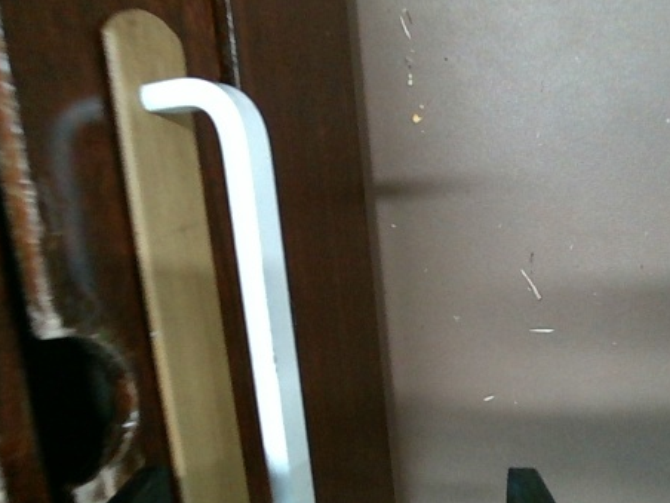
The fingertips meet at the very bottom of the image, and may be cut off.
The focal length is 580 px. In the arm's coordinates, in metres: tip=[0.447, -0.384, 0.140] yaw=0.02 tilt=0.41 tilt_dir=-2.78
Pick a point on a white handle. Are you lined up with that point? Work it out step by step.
White handle: pixel (260, 333)
Spot straight below the gripper: (463, 324)
Error right in the image ~ -0.022 m
Error up in the image ~ 0.042 m
Image right, in the arm's axes = (cos(yaw), sin(yaw)) = (cos(0.02), sin(0.02)) = (1.000, 0.020)
Image up, in the arm's axes = (-sin(yaw), cos(yaw)) = (-0.020, 1.000)
Move = error right * image right + error up * image up = -0.022 * (1.000, 0.020) + 0.042 * (-0.020, 1.000) = (-0.023, 0.042) m
Goal = tip + move = (0.447, -0.384) + (-0.023, 0.042) = (0.424, -0.342) m
Distance to move = sqrt((-0.023)**2 + 0.042**2) = 0.048 m
Lined up (within 0.02 m)? 0.048 >= 0.02, so no
